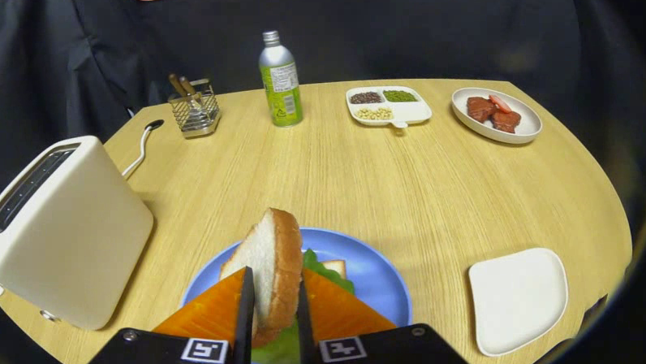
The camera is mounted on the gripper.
Question: Compute the depth of the light wooden table at (397,192) in camera coordinates. I need it in cm.
Answer: 35.0 cm

Question: Can you tell if the spot at (331,217) is more than 50 cm away from the camera? (Y/N)
Answer: N

Question: At what distance from the camera does the brown crust at (285,266) appear? I need it in cm.
Answer: 10.7 cm

Question: Give me the range from the camera to the round blue plate at (376,270). I need it in cm.
Answer: 24.6 cm

Question: Is the spot at (156,117) less than 150 cm away from where the picture was taken? (Y/N)
Answer: Y

Question: Depth reading at the spot at (73,181)? I need it in cm.
Answer: 16.3 cm

Question: Give the depth of the spot at (177,256) relative to the camera. I need it in cm.
Answer: 28.3 cm

